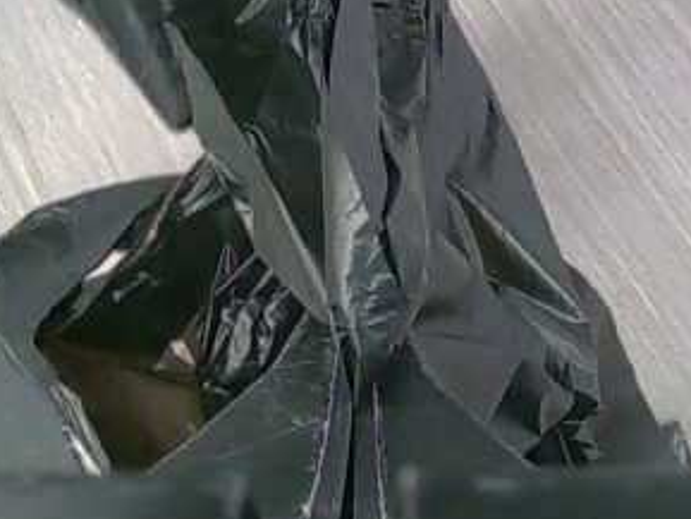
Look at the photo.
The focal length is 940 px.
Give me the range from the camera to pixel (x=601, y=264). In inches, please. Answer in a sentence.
Along the camera's viewing axis, pixel (x=601, y=264) is 18.2 inches out.
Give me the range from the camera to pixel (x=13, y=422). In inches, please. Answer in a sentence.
Along the camera's viewing axis, pixel (x=13, y=422) is 18.8 inches out.
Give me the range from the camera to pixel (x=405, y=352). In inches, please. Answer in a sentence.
Along the camera's viewing axis, pixel (x=405, y=352) is 4.6 inches out.
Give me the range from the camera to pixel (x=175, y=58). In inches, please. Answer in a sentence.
Along the camera's viewing axis, pixel (x=175, y=58) is 6.6 inches out.
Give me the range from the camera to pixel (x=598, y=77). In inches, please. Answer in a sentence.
Along the camera's viewing axis, pixel (x=598, y=77) is 19.1 inches out.
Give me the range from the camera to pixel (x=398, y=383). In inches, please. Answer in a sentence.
Along the camera's viewing axis, pixel (x=398, y=383) is 4.2 inches out.
